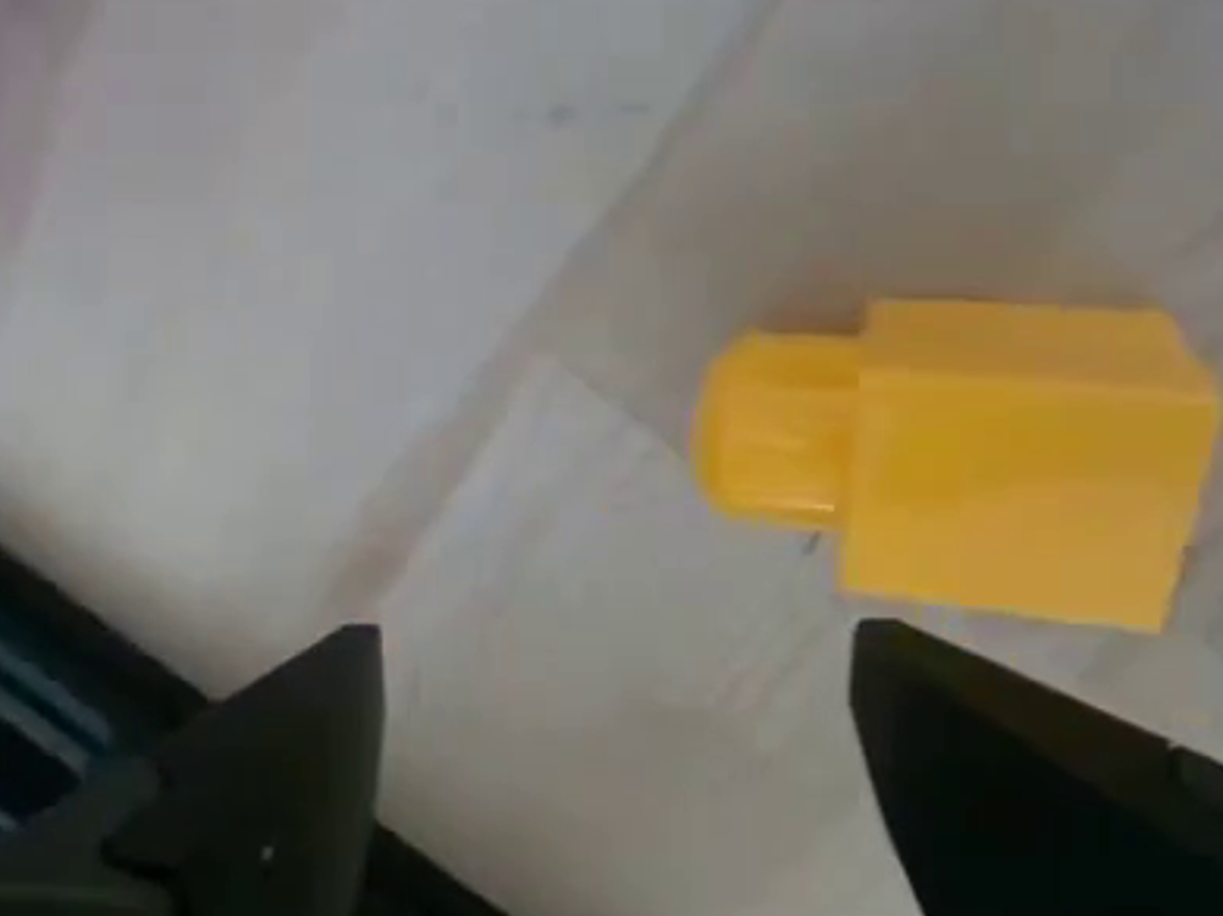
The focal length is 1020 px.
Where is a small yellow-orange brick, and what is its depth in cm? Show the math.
Pixel: (964, 462)
Endpoints: (698, 414), (1205, 478)
Size in pixels = √((1205 − 698)² + (478 − 414)²) = 511 px
Real size ≈ 6.0 cm
Depth = focal length × real size ÷ size in pixels = 1020 × 6.0 ÷ 511 = 12.0 cm
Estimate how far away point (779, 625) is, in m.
0.181
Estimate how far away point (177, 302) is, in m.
0.193
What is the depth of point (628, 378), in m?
0.168
